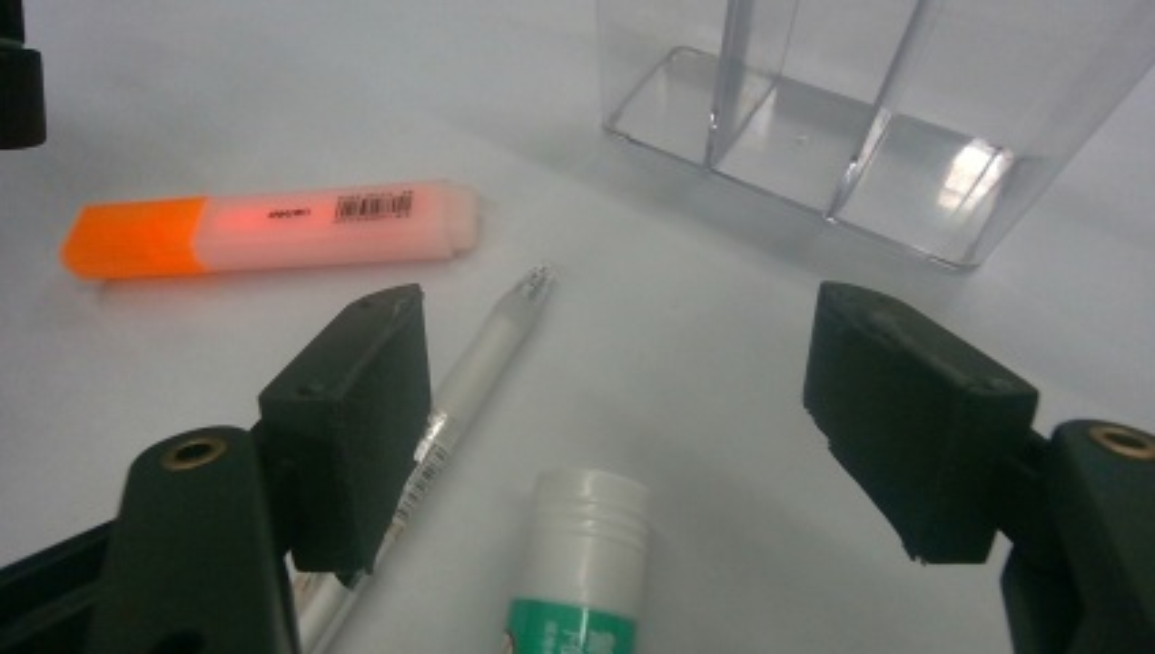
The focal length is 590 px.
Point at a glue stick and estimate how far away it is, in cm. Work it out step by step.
Location: (578, 565)
Opposite edges: (524, 561), (644, 561)
Span in pixels = 644 - 524 = 120 px
Actual span ≈ 2.4 cm
Depth = focal length × actual span / span in pixels = 590 × 2.4 / 120 = 11.8 cm
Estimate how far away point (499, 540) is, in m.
0.137
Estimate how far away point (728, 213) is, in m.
0.186
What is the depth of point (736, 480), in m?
0.141
